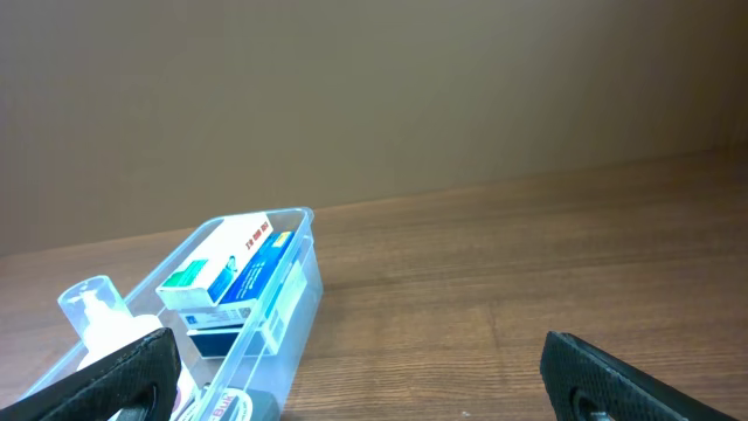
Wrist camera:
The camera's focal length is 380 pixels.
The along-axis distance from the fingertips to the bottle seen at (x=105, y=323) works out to one hundred fourteen millimetres.
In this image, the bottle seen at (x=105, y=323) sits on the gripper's left.
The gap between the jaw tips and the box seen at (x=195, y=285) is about two hundred fifty-five millimetres.
